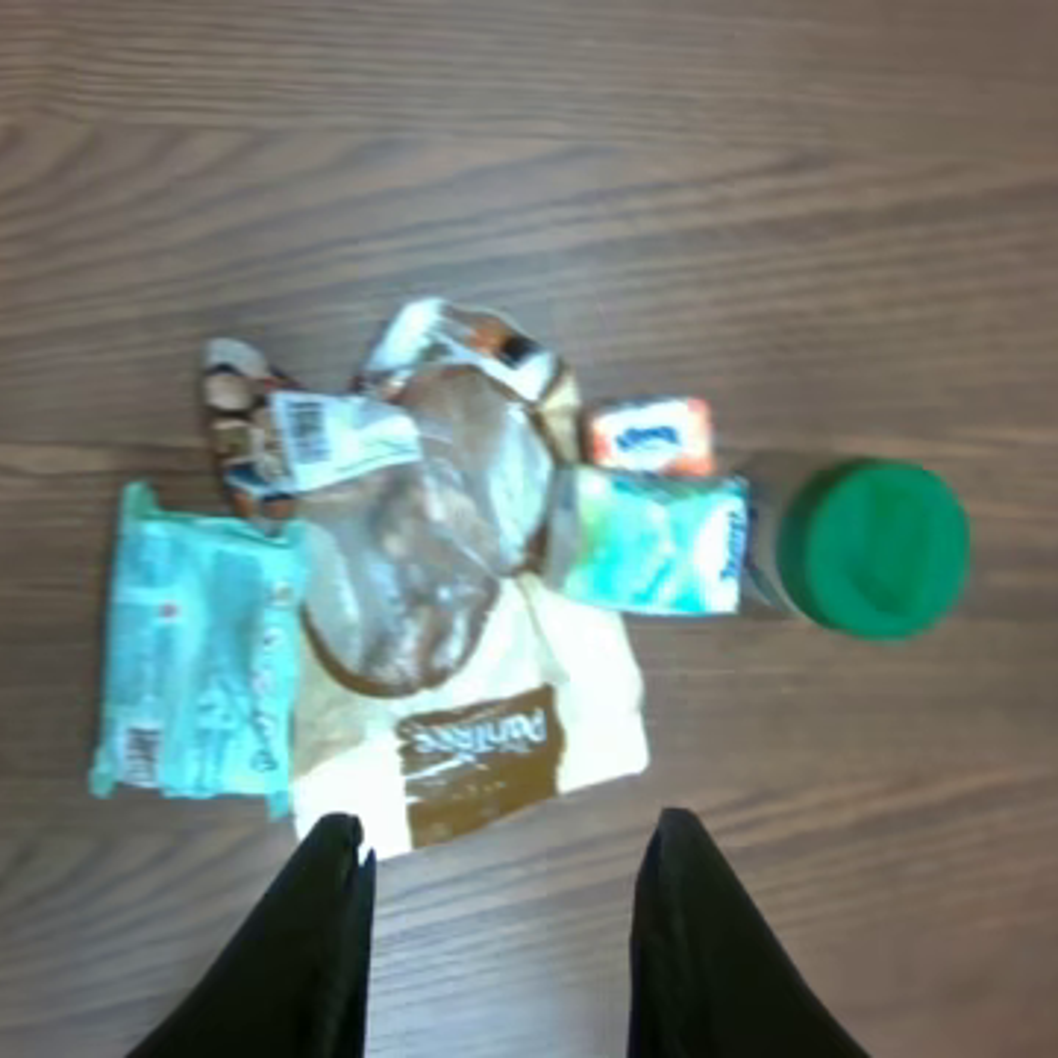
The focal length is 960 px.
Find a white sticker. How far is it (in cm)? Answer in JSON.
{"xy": [351, 436], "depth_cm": 35.1}
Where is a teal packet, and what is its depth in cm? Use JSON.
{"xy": [207, 577], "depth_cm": 35.8}
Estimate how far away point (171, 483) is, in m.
0.384
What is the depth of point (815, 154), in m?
0.413
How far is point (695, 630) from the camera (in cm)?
42.5
